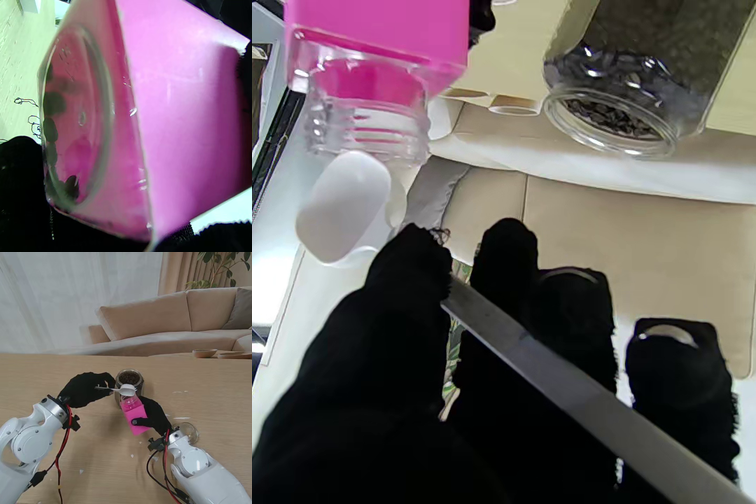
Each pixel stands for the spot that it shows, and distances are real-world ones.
<question>For the log: distance between the point at column 465, row 89 and the point at column 526, row 121? A rough figure will do.</question>
<answer>The Euclidean distance from the point at column 465, row 89 to the point at column 526, row 121 measures 16 cm.</answer>
<question>What's the depth to the point at column 704, row 279? A rough figure will do.</question>
<answer>In camera coordinates, the point at column 704, row 279 has a depth of 52 cm.</answer>
<question>How far off is the point at column 465, row 89 from whoever took this picture? A rough figure will do.</question>
<answer>The point at column 465, row 89 is at a depth of 82 cm.</answer>
